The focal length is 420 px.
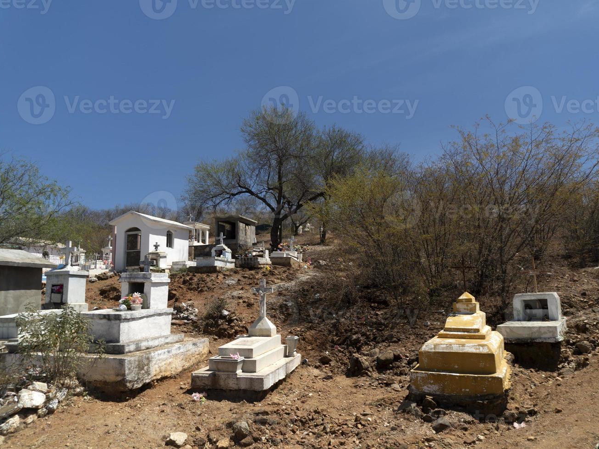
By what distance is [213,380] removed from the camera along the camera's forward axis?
6640 millimetres

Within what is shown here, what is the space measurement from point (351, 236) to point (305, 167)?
14935mm

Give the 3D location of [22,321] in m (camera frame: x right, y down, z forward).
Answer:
(-4.06, 1.42, 6.27)

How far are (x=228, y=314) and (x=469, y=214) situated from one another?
6.49 m

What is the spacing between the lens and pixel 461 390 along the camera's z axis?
16.7 ft

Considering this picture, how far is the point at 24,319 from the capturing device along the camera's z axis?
629 centimetres

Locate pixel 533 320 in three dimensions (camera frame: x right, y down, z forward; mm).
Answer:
(4641, 1912, 8172)

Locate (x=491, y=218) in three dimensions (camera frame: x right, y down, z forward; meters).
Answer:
(4.59, -0.15, 9.87)

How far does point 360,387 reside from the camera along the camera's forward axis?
698cm

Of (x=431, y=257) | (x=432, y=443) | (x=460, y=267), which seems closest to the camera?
(x=432, y=443)

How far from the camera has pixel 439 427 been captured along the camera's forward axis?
4624mm

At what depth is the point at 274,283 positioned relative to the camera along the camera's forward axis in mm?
13545

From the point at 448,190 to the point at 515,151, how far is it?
5.67 feet

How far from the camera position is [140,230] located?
21164 mm

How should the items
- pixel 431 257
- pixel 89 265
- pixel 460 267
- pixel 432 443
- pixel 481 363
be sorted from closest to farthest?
pixel 432 443, pixel 481 363, pixel 460 267, pixel 431 257, pixel 89 265

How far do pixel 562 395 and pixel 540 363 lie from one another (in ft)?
6.01

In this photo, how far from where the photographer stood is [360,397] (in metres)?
6.43

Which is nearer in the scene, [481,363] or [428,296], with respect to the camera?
[481,363]

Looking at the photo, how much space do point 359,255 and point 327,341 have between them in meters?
3.04

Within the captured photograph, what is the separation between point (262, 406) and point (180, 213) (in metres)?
46.9

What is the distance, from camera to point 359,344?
9.06m

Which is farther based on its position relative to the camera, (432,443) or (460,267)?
(460,267)

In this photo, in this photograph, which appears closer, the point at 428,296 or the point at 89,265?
the point at 428,296
